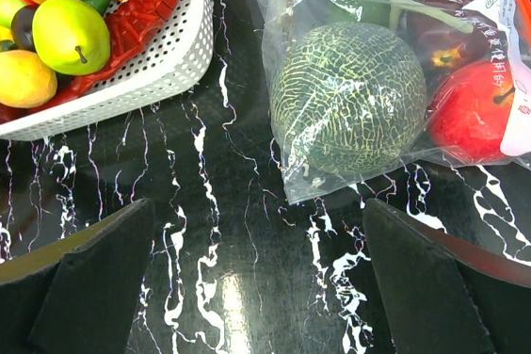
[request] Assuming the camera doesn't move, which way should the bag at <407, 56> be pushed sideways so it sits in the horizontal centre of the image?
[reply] left
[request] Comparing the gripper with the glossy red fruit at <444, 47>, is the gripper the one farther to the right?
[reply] no
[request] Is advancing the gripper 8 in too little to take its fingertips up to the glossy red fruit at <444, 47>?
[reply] no
